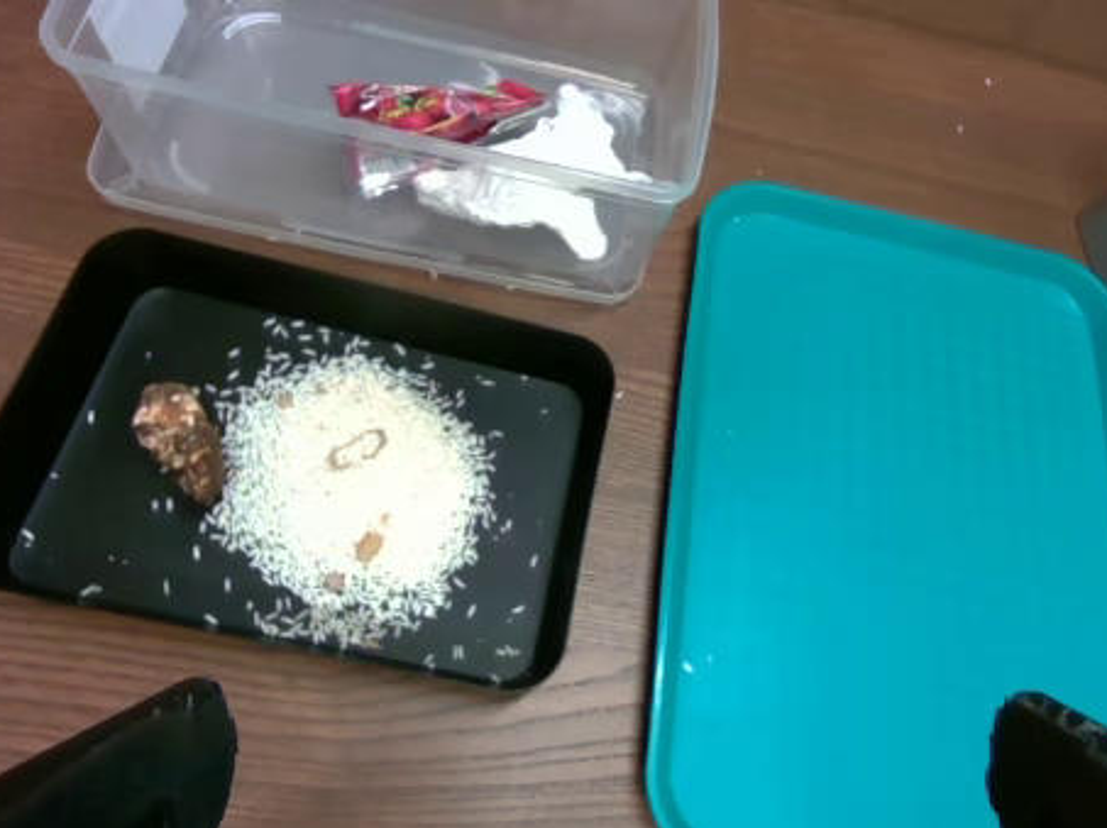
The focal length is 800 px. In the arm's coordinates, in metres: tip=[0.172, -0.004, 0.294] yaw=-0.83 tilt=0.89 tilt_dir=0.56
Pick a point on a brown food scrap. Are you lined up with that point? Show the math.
Brown food scrap: pixel (177, 435)
Spot straight below the gripper: (472, 769)
Error right in the picture ≈ -0.151 m
Error up in the picture ≈ 0.143 m
Picture right, in the arm's axes = (cos(yaw), sin(yaw)) = (cos(-0.83), sin(-0.83)) = (0.675, -0.738)
Picture up, in the arm's axes = (-sin(yaw), cos(yaw)) = (0.738, 0.675)
Move = error right × picture right + error up × picture up = -0.151 × (0.675, -0.738) + 0.143 × (0.738, 0.675) = (0.004, 0.208) m
New position = tip + move = (0.172, -0.004) + (0.004, 0.208) = (0.176, 0.204) m
Length of the move = √(0.004² + 0.208²) = 0.208 m
Lined up (within 0.02 m)? 0.208 ≥ 0.02, so no
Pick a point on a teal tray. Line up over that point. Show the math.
Teal tray: pixel (915, 575)
Spot straight below the gripper: (472, 769)
Error right in the picture ≈ 0.240 m
Error up in the picture ≈ 0.104 m
Picture right, in the arm's axes = (cos(yaw), sin(yaw)) = (cos(-0.83), sin(-0.83)) = (0.675, -0.738)
Picture up, in the arm's axes = (-sin(yaw), cos(yaw)) = (0.738, 0.675)
Move = error right × picture right + error up × picture up = 0.240 × (0.675, -0.738) + 0.104 × (0.738, 0.675) = (0.239, -0.107) m
New position = tip + move = (0.172, -0.004) + (0.239, -0.107) = (0.411, -0.111) m
Length of the move = √(0.239² + (-0.107)²) = 0.262 m
Lined up before moving (within 0.02 m)? 0.262 ≥ 0.02, so no
